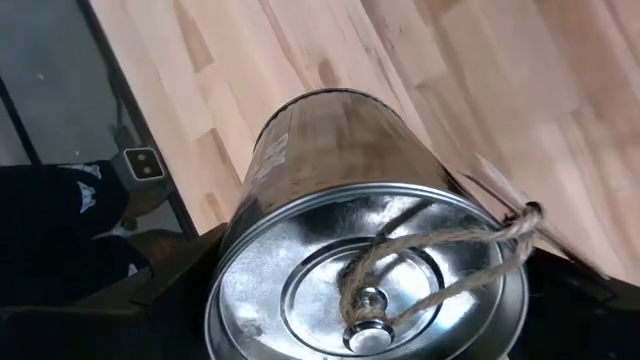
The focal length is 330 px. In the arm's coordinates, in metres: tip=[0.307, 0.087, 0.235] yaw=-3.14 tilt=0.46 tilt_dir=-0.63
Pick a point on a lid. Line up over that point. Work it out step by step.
Lid: pixel (365, 291)
Going straight down, the gripper lands at: (356, 235)
Error right in the image ≈ 0.012 m
Error up in the image ≈ -0.003 m
Image right, in the arm's axes = (cos(yaw), sin(yaw)) = (cos(-3.14), sin(-3.14)) = (-1.000, -0.002)
Image up, in the arm's axes = (-sin(yaw), cos(yaw)) = (0.002, -1.000)
Move = error right * image right + error up * image up = 0.012 * (-1.000, -0.002) + (-0.003) * (0.002, -1.000) = (-0.012, 0.003) m
Target = tip + move = (0.307, 0.087) + (-0.012, 0.003) = (0.295, 0.090) m
Length of the move = sqrt((-0.012)^2 + 0.003^2) = 0.012 m
Lined up to begin with (within 0.02 m)? 0.012 < 0.02, so yes
